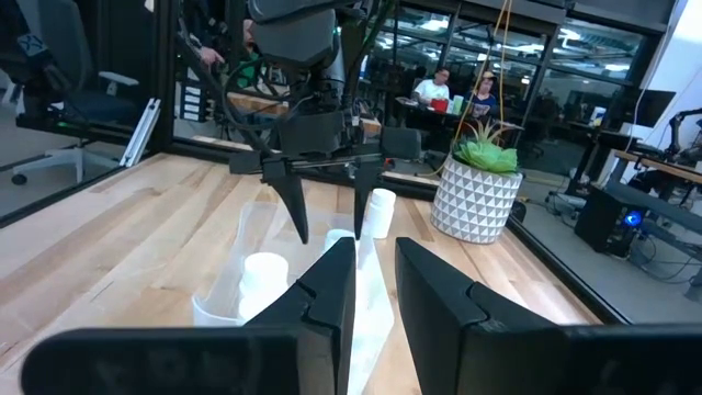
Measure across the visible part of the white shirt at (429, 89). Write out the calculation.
Physical size ≈ 31.9 cm
Opposite edges: (415, 89), (448, 89)
Apparent size = 448 - 415 = 33 px
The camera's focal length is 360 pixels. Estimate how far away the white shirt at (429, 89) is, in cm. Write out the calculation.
Depth = focal length · physical size / apparent size = 360 · 31.9 / 33 = 348.0 cm
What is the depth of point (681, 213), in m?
2.276
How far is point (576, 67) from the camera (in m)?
3.866
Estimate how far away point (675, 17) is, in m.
3.583
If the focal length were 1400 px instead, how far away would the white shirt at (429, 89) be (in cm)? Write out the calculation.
Depth = focal length · physical size / apparent size = 1400 · 31.9 / 33 = 1353.3 cm
